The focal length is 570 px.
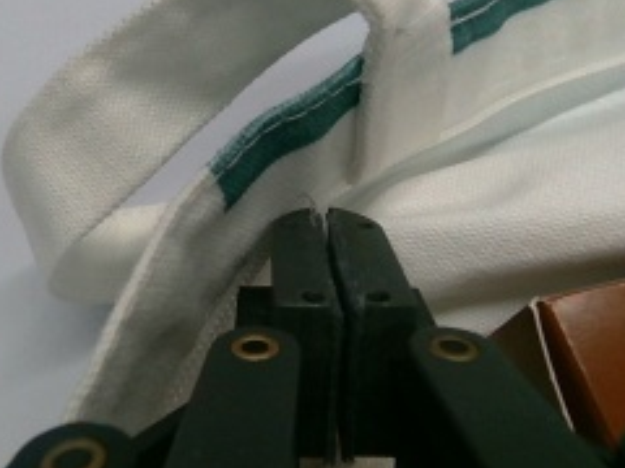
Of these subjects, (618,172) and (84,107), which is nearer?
(84,107)

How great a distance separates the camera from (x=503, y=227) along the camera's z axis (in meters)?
0.120

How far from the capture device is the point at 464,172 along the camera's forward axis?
13.2 cm

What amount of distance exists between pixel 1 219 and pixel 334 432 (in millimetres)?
108

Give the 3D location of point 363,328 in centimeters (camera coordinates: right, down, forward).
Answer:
(0.6, 1.2, 7.5)

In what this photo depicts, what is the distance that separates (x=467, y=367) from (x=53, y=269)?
70 mm

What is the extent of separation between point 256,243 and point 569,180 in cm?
7.1

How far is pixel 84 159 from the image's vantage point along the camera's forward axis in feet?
0.298

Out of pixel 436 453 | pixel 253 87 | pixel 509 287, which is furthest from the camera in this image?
pixel 253 87

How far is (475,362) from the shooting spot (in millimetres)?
68

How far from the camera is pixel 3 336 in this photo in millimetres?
126

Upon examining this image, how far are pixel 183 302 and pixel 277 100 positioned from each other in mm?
89

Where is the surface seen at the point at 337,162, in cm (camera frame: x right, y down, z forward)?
(0.5, -1.4, 11.4)

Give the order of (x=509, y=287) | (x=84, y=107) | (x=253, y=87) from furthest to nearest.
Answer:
(x=253, y=87)
(x=509, y=287)
(x=84, y=107)

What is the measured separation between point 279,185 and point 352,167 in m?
0.021

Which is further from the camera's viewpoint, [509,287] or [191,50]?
[509,287]

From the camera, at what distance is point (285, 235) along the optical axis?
0.098m

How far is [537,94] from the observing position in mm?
141

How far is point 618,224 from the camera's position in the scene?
0.121 m

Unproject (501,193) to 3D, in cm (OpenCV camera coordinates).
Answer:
(4.1, -0.9, 12.7)

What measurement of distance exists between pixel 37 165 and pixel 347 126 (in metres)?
0.055

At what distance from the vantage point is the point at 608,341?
0.092 m
